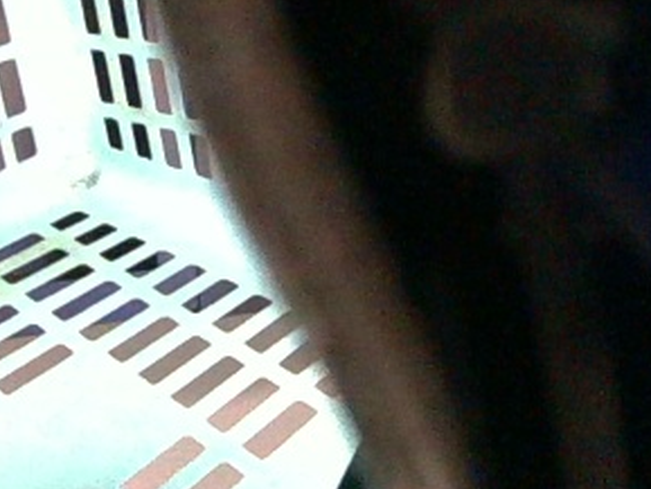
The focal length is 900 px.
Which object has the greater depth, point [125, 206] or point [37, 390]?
Point [125, 206]
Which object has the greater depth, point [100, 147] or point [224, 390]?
Point [100, 147]
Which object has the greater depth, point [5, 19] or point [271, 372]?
Point [5, 19]
